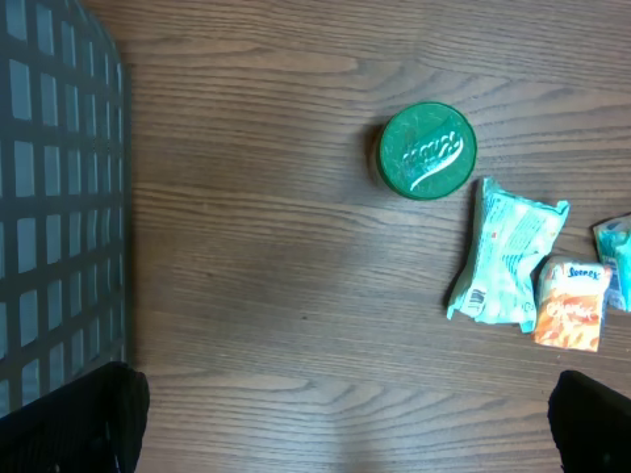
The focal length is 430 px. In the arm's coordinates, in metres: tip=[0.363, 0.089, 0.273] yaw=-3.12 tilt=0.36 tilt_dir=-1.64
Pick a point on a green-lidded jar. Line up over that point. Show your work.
Green-lidded jar: pixel (427, 150)
Where the gripper would land: (330, 245)
Offset right in the image ≈ 0.063 m
Offset up in the image ≈ 0.074 m
Image right, in the arm's axes = (cos(yaw), sin(yaw)) = (cos(-3.12), sin(-3.12)) = (-1.000, -0.022)
Image up, in the arm's axes = (-sin(yaw), cos(yaw)) = (0.022, -1.000)
Move = offset right × image right + offset up × image up = 0.063 × (-1.000, -0.022) + 0.074 × (0.022, -1.000) = (-0.061, -0.075) m
New position = tip + move = (0.363, 0.089) + (-0.061, -0.075) = (0.302, 0.014) m
Length of the move = √((-0.061)² + (-0.075)²) = 0.097 m
Lined up already (within 0.02 m)? 0.097 ≥ 0.02, so no
